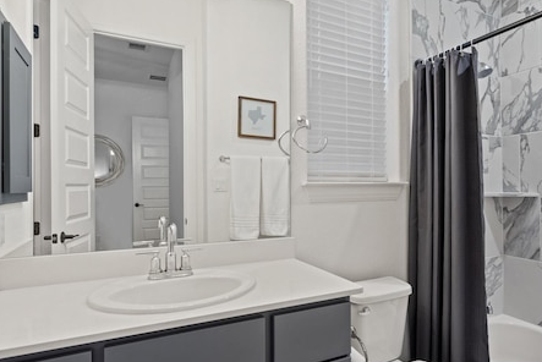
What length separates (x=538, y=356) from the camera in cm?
193

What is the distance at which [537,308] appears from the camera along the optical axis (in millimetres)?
2031

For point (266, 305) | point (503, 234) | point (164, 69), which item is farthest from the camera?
point (503, 234)

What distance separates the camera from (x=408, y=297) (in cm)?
183

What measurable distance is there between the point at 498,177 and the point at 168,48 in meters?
2.04

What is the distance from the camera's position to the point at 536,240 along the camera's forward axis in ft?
6.75

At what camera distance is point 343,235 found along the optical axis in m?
1.90

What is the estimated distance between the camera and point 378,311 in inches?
66.2

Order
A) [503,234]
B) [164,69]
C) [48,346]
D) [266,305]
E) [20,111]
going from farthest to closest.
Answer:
[503,234] > [164,69] > [20,111] > [266,305] > [48,346]

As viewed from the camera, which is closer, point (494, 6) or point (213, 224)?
point (213, 224)

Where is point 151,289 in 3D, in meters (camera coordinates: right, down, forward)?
(-0.40, 0.37, 1.36)

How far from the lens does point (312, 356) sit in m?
1.17

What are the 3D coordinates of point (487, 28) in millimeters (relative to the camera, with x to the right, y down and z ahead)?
(1405, -988, 2321)

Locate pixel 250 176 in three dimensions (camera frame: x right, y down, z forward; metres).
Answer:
(-0.08, -0.02, 1.71)

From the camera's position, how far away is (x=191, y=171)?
162 cm

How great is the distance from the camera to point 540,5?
2.09m

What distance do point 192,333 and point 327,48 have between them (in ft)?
4.93

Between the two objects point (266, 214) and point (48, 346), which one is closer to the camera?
point (48, 346)

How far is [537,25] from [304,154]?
1.64 metres

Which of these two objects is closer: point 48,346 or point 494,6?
point 48,346

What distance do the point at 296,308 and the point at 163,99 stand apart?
973 millimetres

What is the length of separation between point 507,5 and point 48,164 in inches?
106

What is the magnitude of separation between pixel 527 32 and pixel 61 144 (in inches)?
98.7
